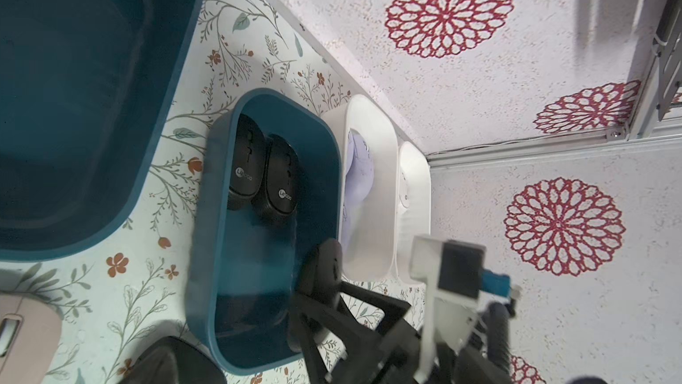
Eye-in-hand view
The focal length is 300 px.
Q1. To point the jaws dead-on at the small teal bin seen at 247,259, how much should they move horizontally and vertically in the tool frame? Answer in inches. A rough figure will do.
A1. Left by 3 inches and down by 5 inches.

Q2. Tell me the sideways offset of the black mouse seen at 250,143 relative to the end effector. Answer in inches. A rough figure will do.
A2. Left by 3 inches.

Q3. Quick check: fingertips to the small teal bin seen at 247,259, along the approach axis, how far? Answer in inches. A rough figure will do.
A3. 8 inches.

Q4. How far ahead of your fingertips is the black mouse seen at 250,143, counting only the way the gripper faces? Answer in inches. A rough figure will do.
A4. 10 inches.

